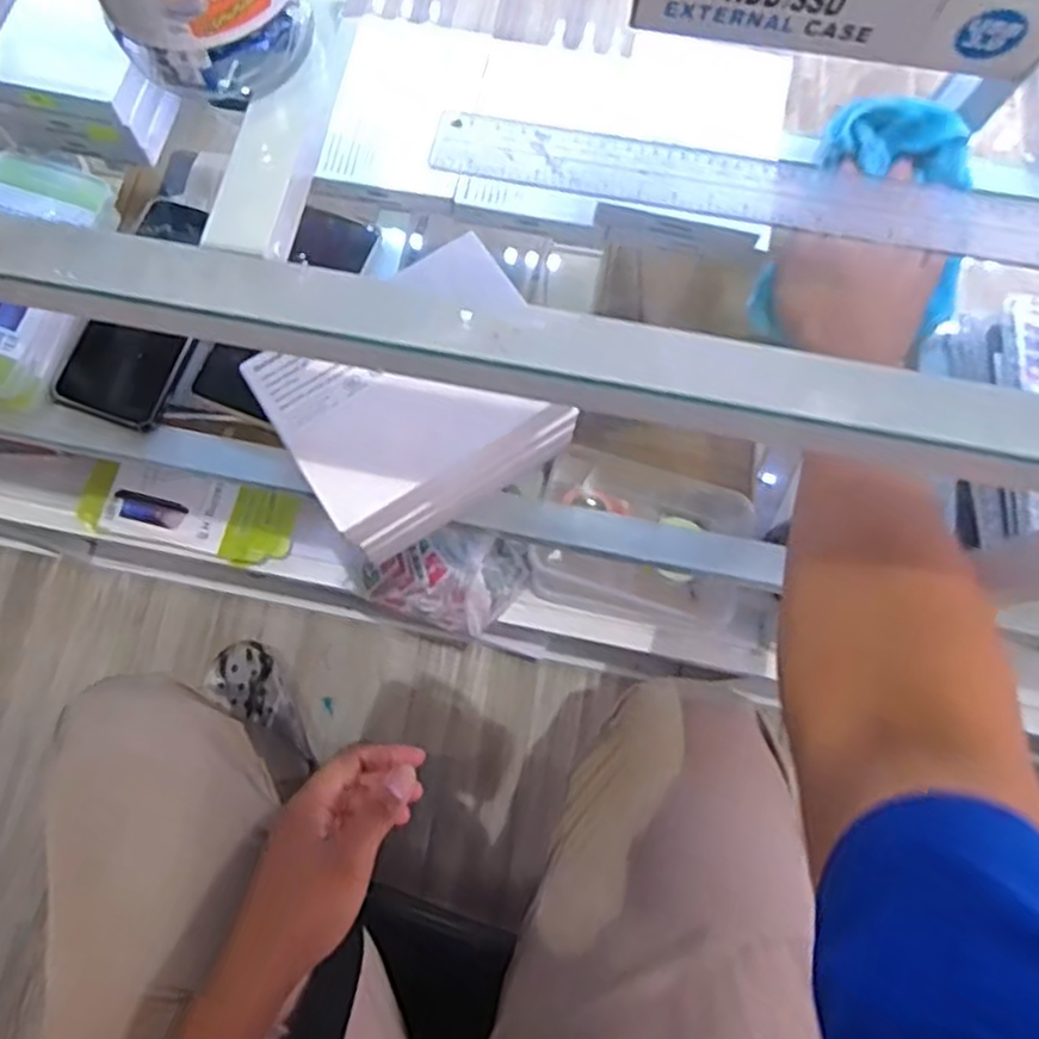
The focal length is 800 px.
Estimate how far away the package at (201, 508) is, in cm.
74.9
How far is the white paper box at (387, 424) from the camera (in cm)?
46.2
